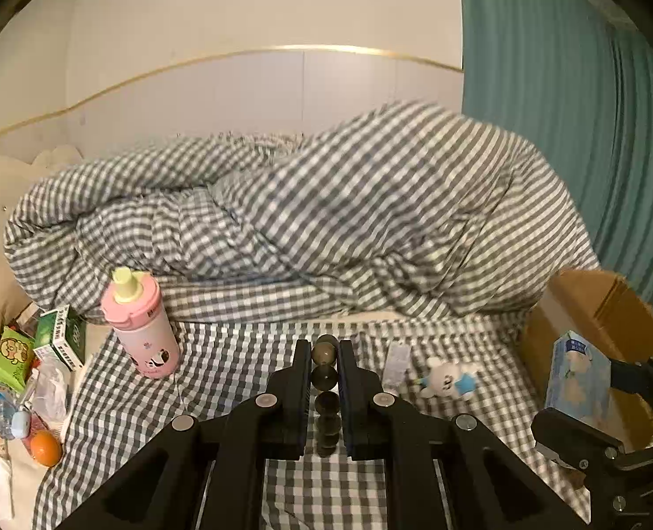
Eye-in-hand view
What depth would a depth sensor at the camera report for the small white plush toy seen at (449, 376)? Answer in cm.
It's 28.1 centimeters away.
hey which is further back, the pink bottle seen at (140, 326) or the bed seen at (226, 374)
That's the bed.
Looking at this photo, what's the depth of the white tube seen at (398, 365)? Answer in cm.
Looks like 33.7 centimeters.
